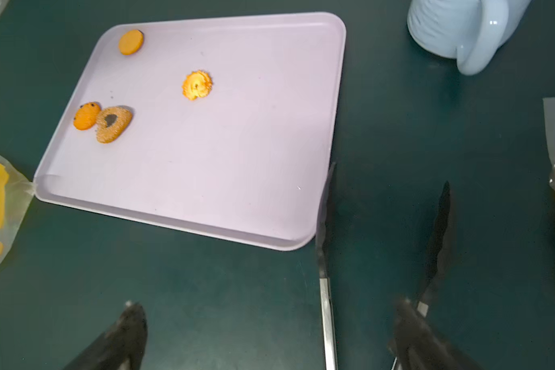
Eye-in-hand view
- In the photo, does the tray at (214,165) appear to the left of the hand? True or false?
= true
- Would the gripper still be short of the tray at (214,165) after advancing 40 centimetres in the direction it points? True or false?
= false
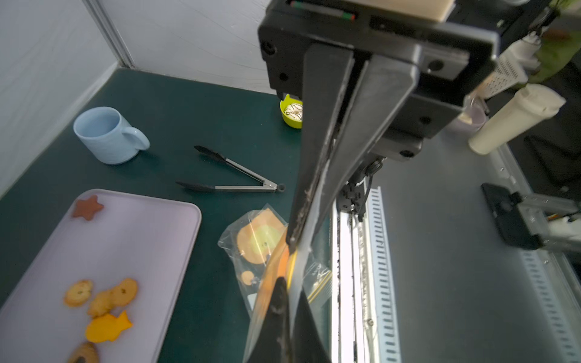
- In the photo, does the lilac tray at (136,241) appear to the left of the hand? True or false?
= true
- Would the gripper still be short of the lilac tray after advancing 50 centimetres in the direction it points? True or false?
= false
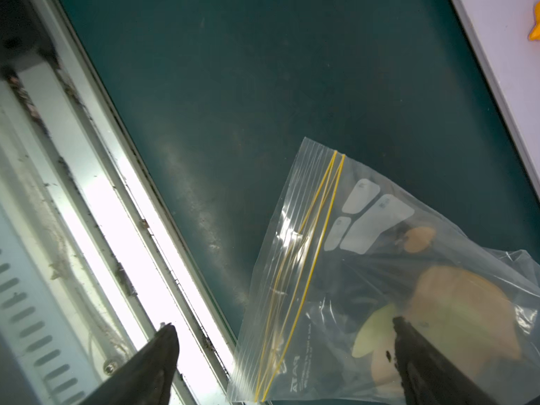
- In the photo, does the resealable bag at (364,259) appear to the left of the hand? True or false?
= false
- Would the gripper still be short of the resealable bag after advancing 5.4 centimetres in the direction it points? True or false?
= true
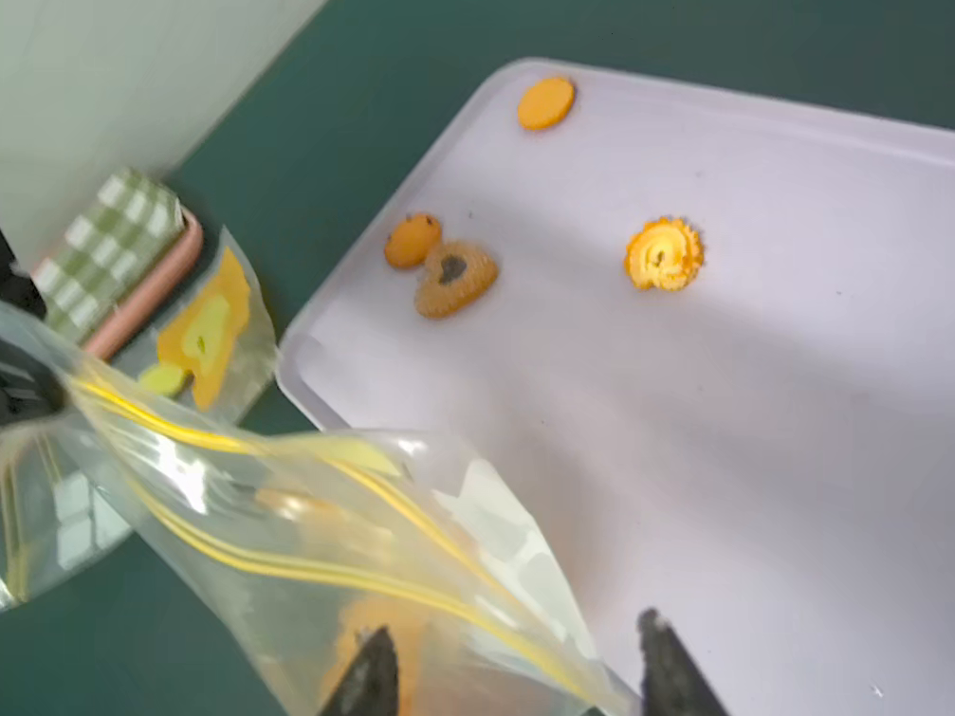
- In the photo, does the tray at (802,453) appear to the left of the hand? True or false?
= false
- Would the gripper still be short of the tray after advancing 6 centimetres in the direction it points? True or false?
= true
